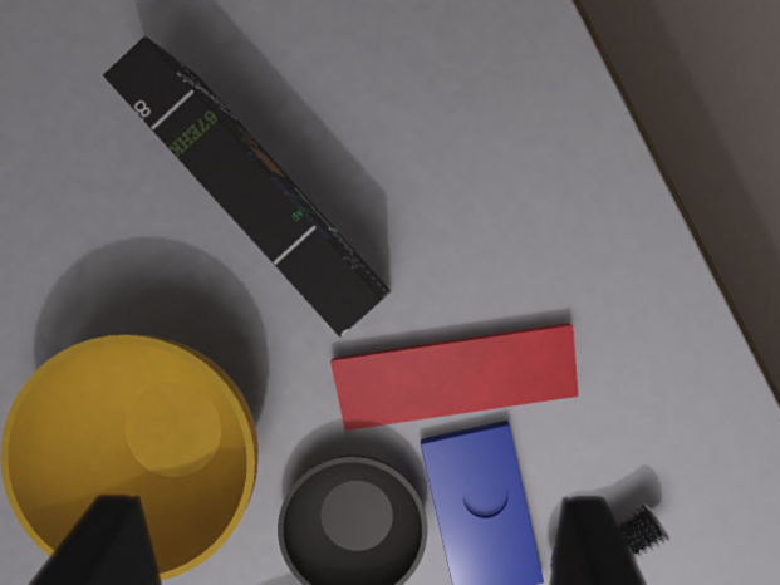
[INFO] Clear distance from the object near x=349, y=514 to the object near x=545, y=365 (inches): 0.7 in
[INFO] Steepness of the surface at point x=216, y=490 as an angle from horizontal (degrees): 48°
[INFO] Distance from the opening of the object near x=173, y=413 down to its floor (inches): 2.2 in
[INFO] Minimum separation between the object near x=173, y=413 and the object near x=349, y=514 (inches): 1.0 in
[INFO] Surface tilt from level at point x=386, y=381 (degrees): 14°
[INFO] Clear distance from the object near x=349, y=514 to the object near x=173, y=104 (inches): 3.2 in
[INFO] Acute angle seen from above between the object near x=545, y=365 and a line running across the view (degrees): 9°
